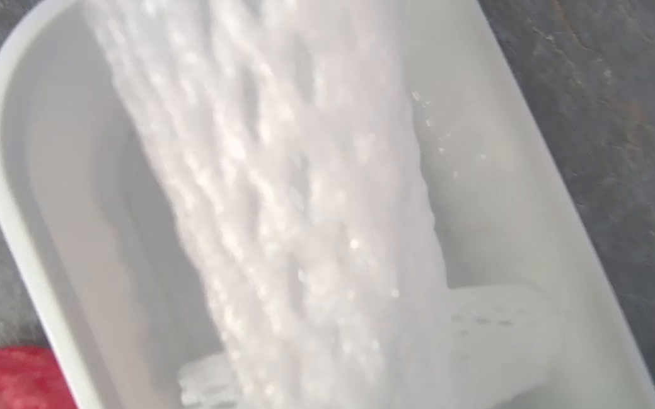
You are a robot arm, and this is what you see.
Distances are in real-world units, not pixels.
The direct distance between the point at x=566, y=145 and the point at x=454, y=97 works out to 10 cm.
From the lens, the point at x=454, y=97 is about 17 cm away.
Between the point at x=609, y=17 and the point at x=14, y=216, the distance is 30 cm.
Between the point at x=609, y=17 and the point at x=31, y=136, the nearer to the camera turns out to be the point at x=31, y=136.
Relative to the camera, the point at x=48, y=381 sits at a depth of 13 cm.
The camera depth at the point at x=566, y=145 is 23 cm.
